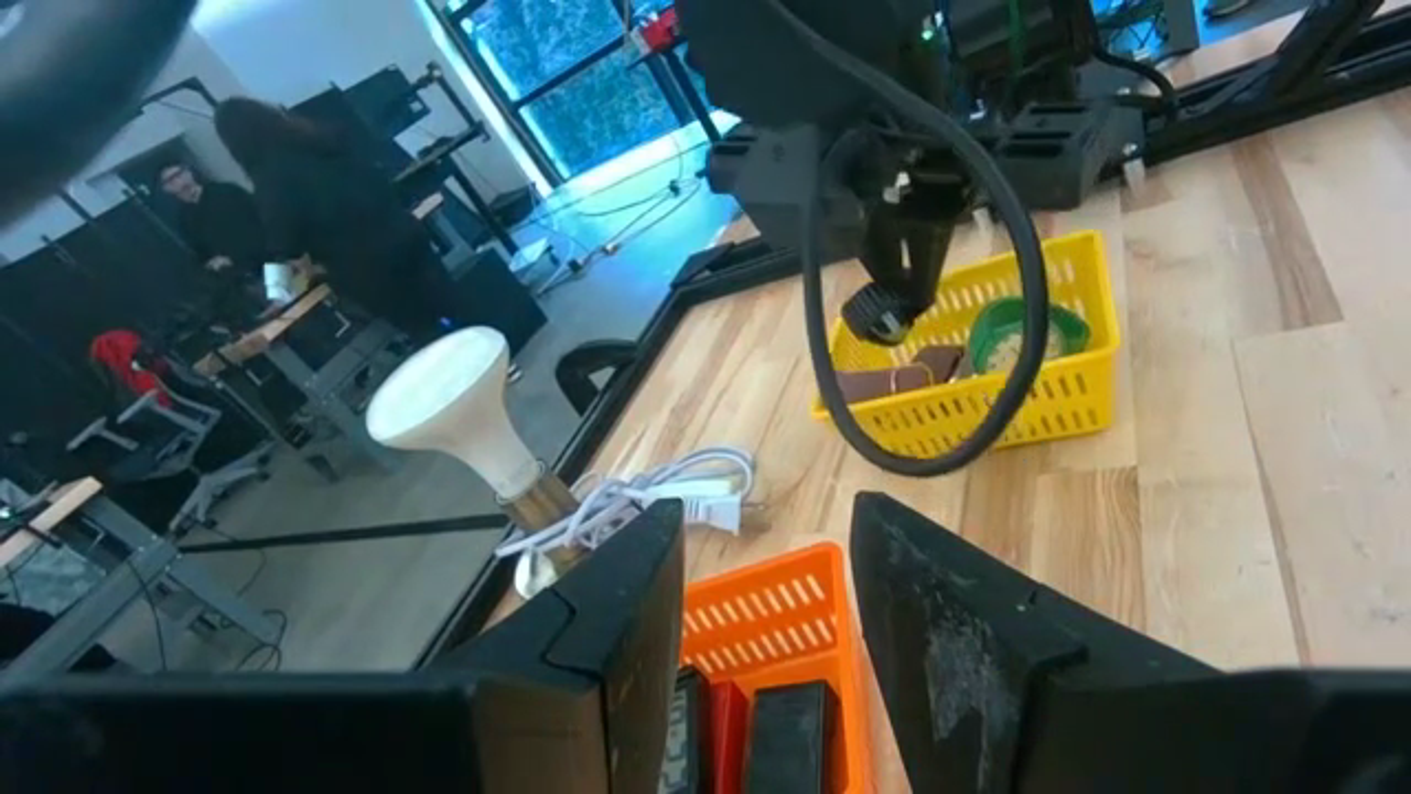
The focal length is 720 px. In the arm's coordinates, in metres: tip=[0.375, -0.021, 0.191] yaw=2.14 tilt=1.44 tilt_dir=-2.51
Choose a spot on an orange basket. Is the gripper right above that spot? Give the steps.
Orange basket: at (761, 618)
Spot straight below the gripper: below the image
Error right in the image ~ -0.070 m
Error up in the image ~ 0.155 m
Image right, in the arm's axes = (cos(yaw), sin(yaw)) = (cos(2.14), sin(2.14)) = (-0.539, 0.842)
Image up, in the arm's axes = (-sin(yaw), cos(yaw)) = (-0.842, -0.539)
Move = error right * image right + error up * image up = -0.070 * (-0.539, 0.842) + 0.155 * (-0.842, -0.539) = (-0.093, -0.142) m
New position = tip + move = (0.375, -0.021) + (-0.093, -0.142) = (0.282, -0.163) m
Distance to move = sqrt((-0.093)**2 + (-0.142)**2) = 0.170 m
Lined up (within 0.02 m)? 0.170 >= 0.02, so no
